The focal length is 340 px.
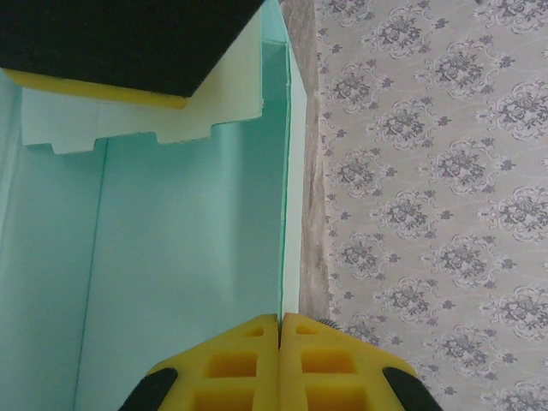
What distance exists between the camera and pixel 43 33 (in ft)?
0.19

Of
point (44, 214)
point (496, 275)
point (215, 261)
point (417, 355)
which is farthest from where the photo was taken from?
point (417, 355)

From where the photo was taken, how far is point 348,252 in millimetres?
474

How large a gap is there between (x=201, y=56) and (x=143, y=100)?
0.063 feet

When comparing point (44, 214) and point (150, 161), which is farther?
point (150, 161)

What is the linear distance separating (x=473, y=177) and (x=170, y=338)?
0.39 metres

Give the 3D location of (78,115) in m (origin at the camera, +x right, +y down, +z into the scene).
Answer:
(-0.059, -0.027, 0.099)

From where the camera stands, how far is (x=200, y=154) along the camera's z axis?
13.9 centimetres

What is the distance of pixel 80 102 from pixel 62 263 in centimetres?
5.8

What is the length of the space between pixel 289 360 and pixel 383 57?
17.57 inches

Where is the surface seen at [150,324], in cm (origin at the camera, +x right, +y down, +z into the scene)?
(-5.0, 4.7, 13.4)

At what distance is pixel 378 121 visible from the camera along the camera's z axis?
17.31 inches

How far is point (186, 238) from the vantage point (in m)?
0.14

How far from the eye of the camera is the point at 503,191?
38.0 centimetres

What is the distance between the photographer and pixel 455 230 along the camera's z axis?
1.339 ft

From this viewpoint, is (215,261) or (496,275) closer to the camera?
(215,261)

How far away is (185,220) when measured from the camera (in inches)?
5.41
